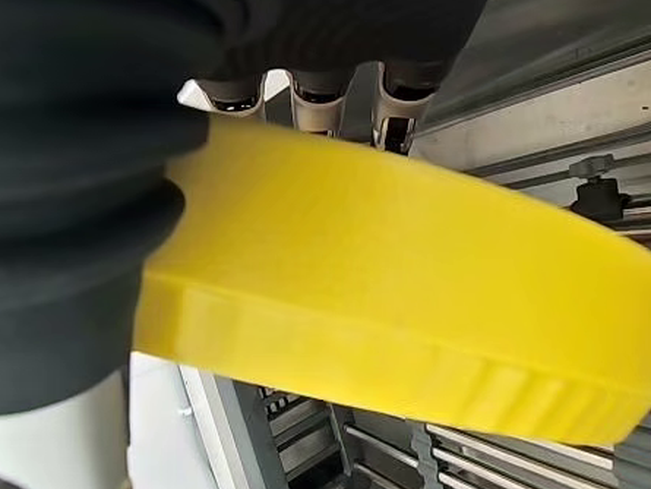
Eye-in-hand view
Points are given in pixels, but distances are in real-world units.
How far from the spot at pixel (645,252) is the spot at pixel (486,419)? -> 0.051 meters
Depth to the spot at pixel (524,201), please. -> 0.096 meters
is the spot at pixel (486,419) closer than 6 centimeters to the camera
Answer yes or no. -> No
